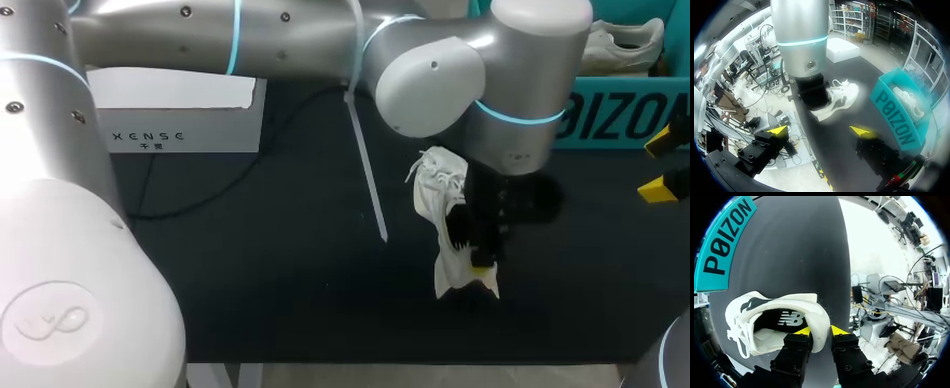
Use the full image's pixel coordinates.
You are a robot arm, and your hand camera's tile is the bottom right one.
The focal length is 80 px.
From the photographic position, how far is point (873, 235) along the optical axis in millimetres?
1057

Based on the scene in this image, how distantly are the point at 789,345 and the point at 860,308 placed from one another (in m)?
0.966

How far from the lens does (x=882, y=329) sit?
29.48 inches

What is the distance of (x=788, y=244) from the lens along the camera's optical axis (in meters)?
0.177

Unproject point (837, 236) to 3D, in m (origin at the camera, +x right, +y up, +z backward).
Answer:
(0.044, 0.162, -0.195)

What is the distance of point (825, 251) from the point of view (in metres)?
0.192

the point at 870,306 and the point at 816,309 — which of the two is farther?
the point at 870,306

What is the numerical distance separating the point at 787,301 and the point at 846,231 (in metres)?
0.247

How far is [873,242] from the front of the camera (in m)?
1.055

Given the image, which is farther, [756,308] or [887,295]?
[887,295]

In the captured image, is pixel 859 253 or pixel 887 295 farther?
pixel 859 253

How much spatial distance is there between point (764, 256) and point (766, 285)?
79 mm

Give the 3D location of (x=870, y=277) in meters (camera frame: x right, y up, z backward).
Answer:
(0.545, 0.191, -0.838)

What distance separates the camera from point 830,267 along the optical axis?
195 millimetres

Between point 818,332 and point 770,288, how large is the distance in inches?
6.19

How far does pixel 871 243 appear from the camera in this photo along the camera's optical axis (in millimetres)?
1051

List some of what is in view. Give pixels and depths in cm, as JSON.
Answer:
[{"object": "heel wall", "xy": [820, 326], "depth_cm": 9.8}]

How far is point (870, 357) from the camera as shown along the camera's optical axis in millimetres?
1159
